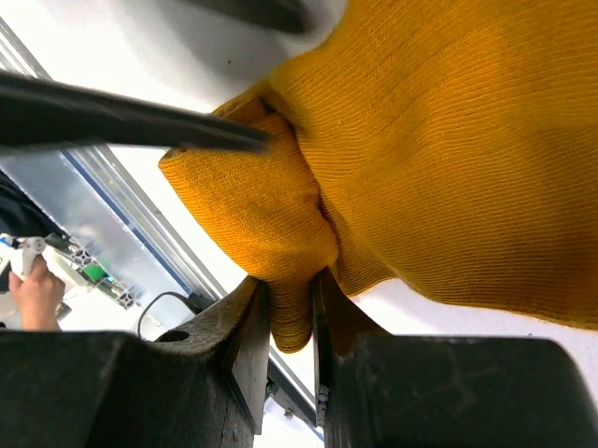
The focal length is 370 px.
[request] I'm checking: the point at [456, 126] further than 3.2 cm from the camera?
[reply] yes
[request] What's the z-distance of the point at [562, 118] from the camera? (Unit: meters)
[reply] around 0.062 m
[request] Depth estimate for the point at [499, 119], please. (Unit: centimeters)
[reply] around 6.8 cm
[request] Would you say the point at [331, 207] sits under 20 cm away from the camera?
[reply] yes
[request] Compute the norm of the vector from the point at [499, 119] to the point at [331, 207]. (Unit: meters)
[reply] around 0.058 m
